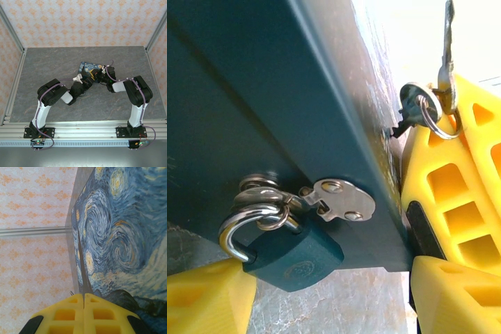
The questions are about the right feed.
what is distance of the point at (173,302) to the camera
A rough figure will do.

7 cm

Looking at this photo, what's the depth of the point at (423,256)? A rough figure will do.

9 cm

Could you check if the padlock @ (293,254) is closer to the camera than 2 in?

nope

